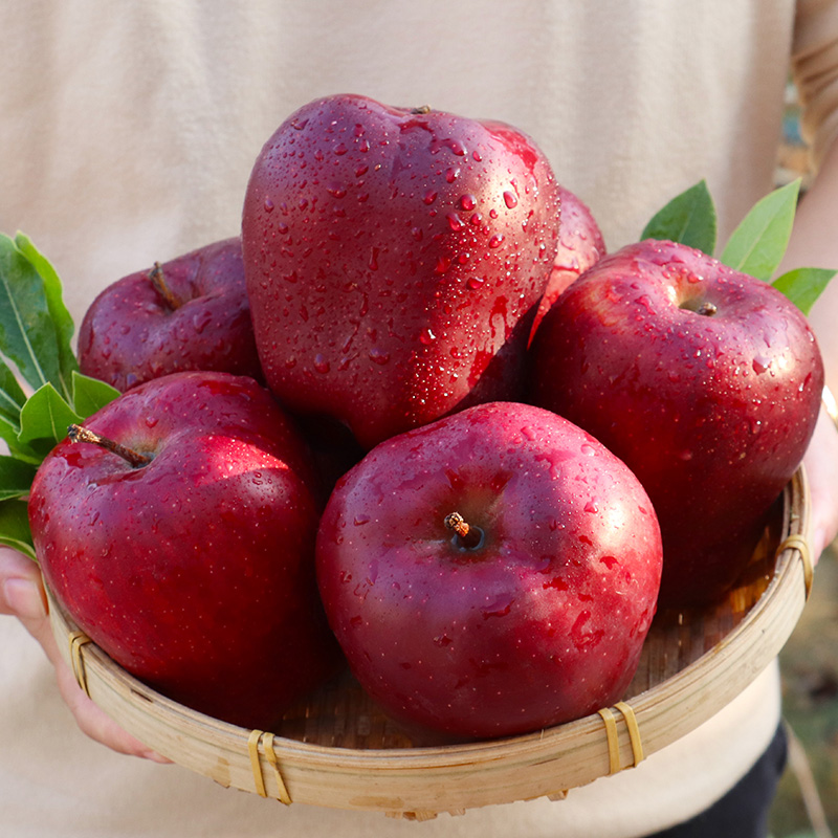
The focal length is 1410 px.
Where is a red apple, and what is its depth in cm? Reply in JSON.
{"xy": [686, 397], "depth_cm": 33.6}
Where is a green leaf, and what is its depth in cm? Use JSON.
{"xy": [52, 306], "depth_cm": 40.5}
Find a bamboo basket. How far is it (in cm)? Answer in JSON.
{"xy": [480, 772], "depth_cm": 30.1}
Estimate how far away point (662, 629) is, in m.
0.377
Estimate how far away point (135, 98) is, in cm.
47.6
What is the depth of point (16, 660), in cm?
47.1
